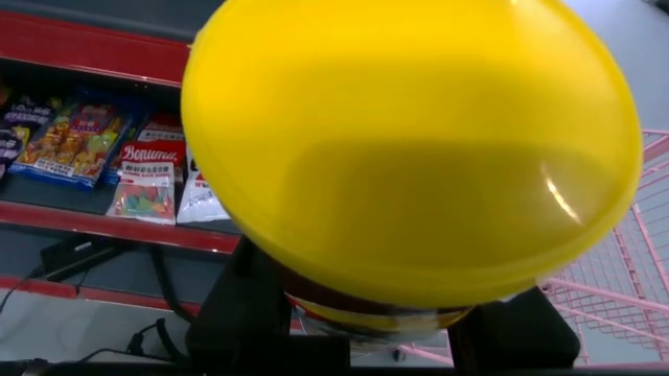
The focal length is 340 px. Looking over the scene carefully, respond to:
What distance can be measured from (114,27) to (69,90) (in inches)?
23.68

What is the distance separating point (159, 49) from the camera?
0.301m

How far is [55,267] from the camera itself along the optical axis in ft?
3.061

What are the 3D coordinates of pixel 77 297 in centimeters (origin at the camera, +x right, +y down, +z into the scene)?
(-71.9, 30.8, 96.6)

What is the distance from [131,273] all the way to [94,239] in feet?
0.459

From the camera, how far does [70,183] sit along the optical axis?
644mm

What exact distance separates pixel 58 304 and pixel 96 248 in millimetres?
196

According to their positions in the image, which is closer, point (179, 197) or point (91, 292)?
point (179, 197)

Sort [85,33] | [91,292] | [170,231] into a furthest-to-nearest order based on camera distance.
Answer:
1. [91,292]
2. [170,231]
3. [85,33]

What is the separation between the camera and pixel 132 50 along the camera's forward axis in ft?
0.994

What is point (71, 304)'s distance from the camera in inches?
38.41

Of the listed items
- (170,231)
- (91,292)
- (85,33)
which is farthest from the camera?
(91,292)

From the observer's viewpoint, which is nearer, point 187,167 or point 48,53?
point 48,53

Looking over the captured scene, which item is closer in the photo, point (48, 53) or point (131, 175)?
point (48, 53)

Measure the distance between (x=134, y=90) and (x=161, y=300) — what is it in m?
0.572

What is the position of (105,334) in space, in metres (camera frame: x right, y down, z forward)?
(-0.634, 0.409, 0.953)

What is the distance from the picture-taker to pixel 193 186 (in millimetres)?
658

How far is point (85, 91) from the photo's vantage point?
74.3cm

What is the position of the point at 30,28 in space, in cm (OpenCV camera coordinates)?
(-26.4, -14.1, 30.1)

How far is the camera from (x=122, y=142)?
701 mm

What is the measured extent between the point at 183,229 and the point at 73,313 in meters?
0.616

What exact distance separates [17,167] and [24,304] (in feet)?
1.837

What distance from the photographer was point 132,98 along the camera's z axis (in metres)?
0.751
